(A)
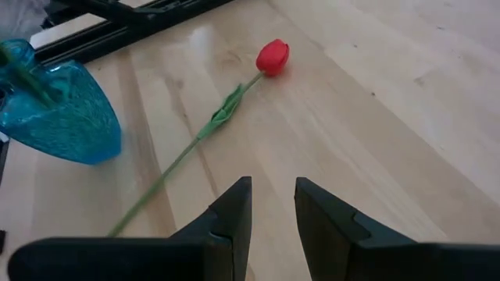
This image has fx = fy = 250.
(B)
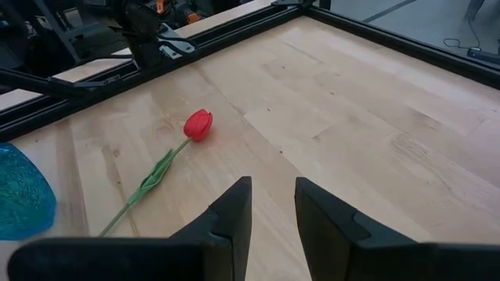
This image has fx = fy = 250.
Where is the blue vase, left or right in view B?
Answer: left
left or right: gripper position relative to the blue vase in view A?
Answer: right
